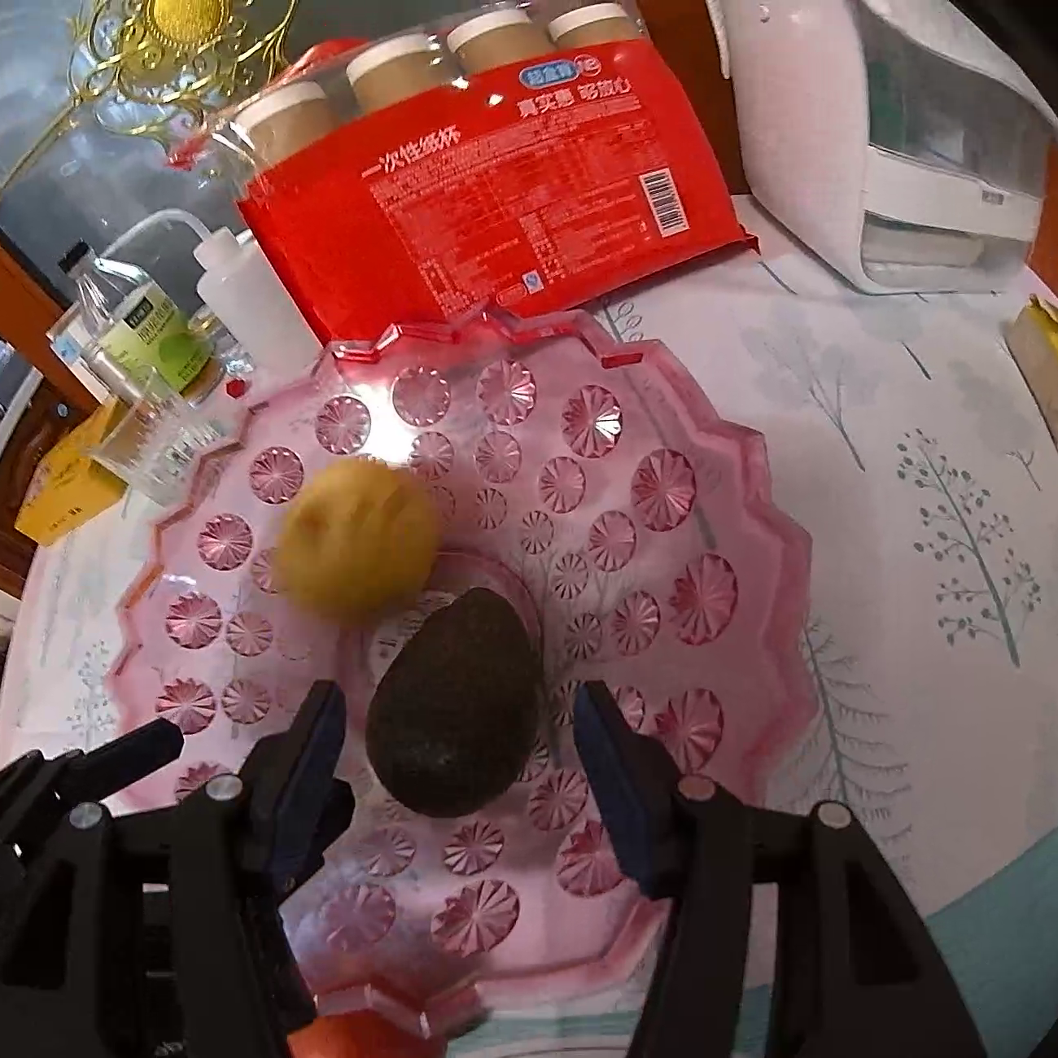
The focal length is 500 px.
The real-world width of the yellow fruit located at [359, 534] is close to 6.0 cm.
